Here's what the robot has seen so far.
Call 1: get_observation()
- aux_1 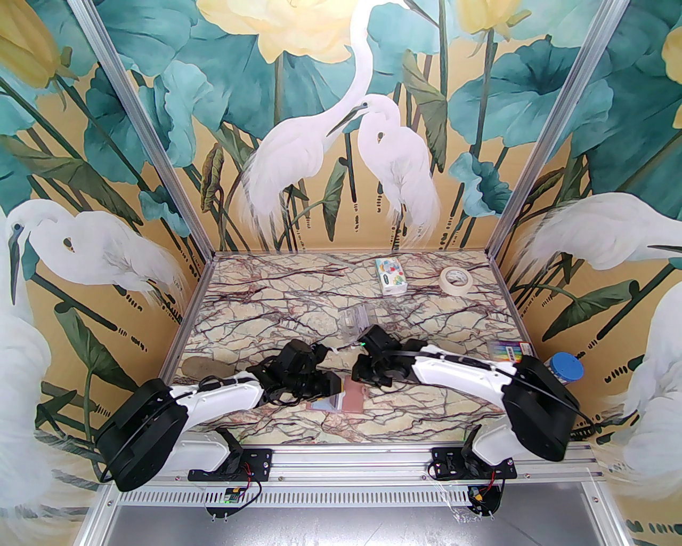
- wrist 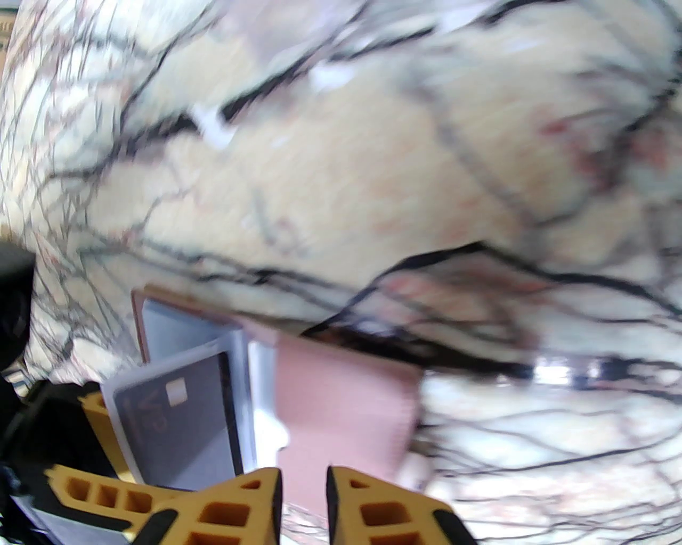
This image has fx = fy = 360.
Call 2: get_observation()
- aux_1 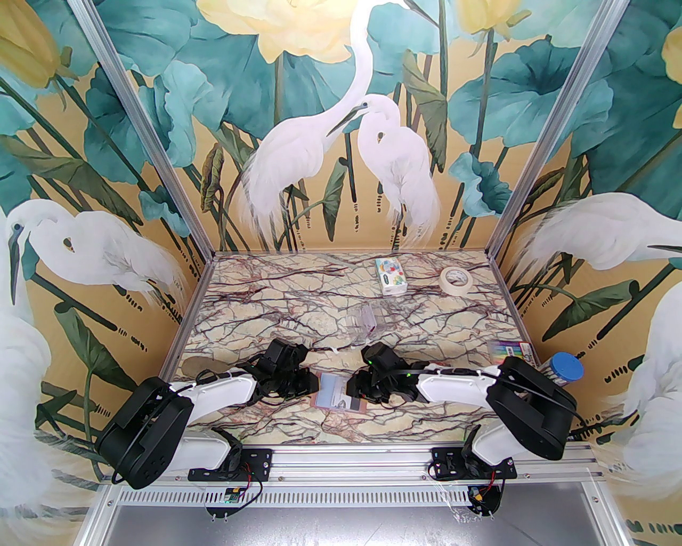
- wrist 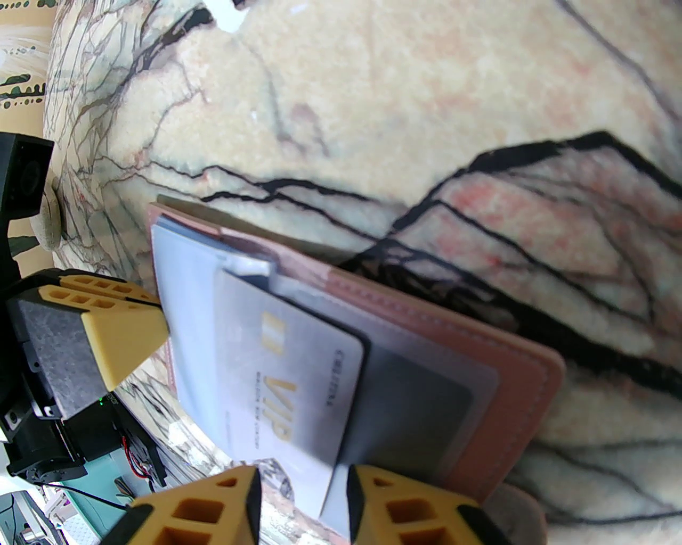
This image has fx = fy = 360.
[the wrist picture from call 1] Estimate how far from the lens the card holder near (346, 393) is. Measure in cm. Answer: 13 cm.
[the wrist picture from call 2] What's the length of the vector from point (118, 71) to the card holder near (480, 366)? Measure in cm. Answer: 22 cm.
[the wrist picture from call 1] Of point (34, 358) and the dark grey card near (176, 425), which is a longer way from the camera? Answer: Point (34, 358).
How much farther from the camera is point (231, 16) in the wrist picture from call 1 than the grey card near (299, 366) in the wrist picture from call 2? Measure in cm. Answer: 3 cm.
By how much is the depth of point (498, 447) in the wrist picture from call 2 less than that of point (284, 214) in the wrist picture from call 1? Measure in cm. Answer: 7 cm.
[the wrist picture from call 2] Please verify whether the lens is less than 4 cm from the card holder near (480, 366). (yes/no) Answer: No.
